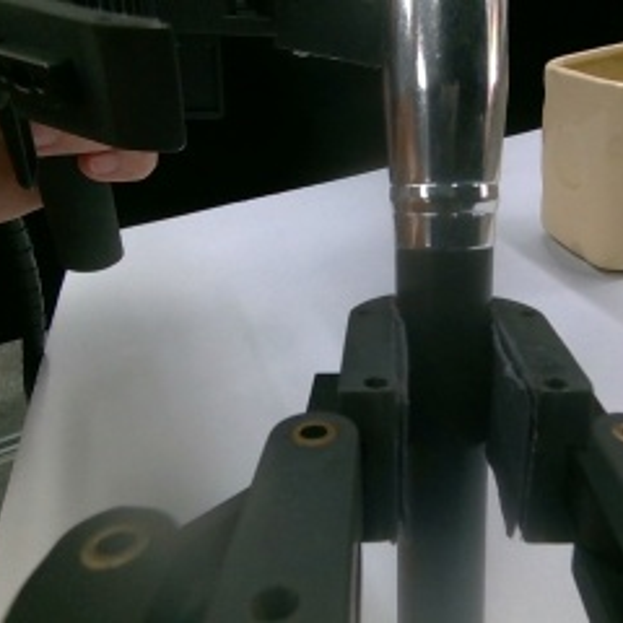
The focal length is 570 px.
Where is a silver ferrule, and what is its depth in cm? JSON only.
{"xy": [447, 42], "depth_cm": 7.4}
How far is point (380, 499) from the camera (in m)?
0.07
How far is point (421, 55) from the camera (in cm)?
7.4
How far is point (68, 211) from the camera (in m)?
0.20
